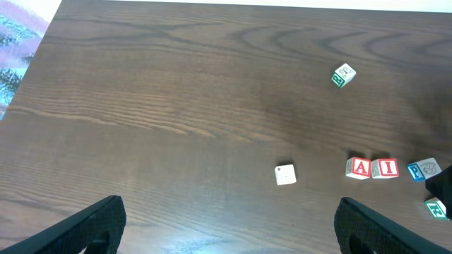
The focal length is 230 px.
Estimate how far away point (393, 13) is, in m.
0.52
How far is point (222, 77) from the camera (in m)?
0.51
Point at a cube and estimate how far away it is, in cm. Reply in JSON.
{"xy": [358, 164], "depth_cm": 39.1}
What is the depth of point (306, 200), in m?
0.41
